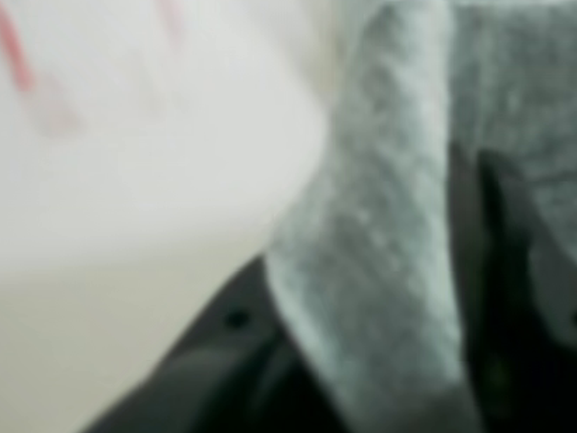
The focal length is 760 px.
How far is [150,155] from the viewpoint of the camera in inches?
12.90

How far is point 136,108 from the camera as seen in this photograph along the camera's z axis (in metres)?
0.335

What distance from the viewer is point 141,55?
1.116ft

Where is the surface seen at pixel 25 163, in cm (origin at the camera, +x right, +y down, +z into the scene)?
(-10.7, -2.2, 34.6)

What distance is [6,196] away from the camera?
346mm

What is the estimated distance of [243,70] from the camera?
323 millimetres

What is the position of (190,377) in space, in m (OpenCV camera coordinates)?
(-0.010, 0.017, 0.082)

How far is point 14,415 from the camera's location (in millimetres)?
320

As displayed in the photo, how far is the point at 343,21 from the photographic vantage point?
312 mm

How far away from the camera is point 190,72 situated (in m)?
0.331

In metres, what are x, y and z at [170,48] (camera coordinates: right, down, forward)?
(-0.047, -0.070, 0.336)

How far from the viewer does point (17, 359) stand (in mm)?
326
